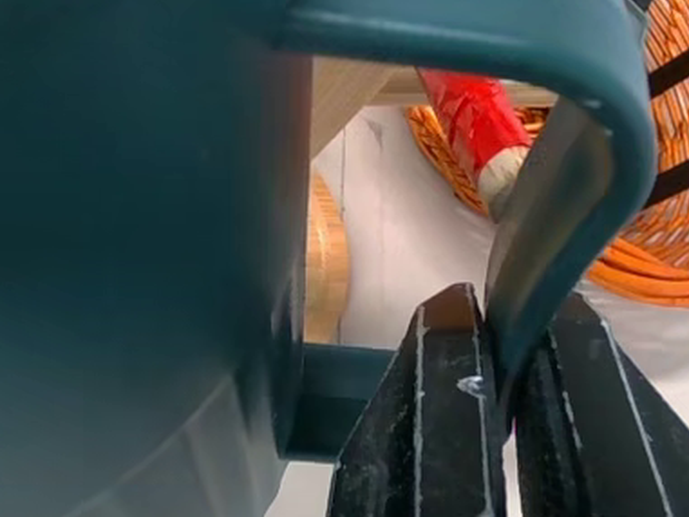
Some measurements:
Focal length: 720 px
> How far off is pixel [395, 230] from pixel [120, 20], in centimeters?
23.7 cm.
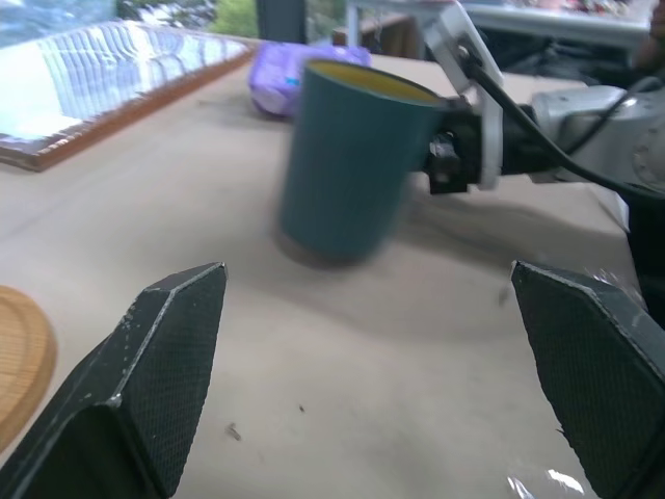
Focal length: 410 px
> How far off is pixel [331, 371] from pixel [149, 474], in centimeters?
13.2 cm.
